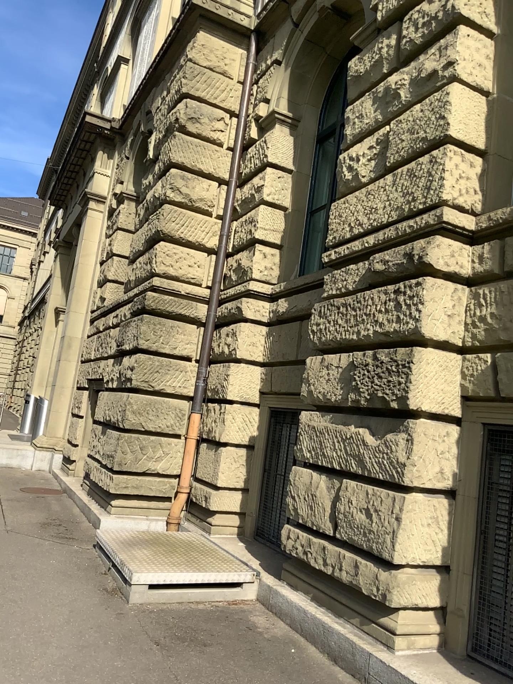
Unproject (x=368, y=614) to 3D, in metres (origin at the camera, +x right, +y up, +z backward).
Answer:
(0.79, -1.96, -3.98)

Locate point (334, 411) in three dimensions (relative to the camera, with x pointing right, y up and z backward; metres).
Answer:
(0.65, -0.64, -4.73)

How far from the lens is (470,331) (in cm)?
409

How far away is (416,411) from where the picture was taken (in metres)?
3.97

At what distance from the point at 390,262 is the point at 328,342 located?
2.93ft

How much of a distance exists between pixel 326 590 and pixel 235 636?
0.77 meters

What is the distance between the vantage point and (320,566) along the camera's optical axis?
449 cm

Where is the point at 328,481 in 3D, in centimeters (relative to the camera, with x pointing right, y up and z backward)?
(59, -119, -461)

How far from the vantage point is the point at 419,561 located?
150 inches

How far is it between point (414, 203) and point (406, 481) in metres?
2.12

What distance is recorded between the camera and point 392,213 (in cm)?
468

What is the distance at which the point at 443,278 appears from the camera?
161 inches

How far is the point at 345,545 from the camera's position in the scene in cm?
428

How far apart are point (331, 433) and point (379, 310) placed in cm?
108

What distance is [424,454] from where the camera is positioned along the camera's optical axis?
3924 millimetres

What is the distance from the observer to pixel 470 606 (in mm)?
3869
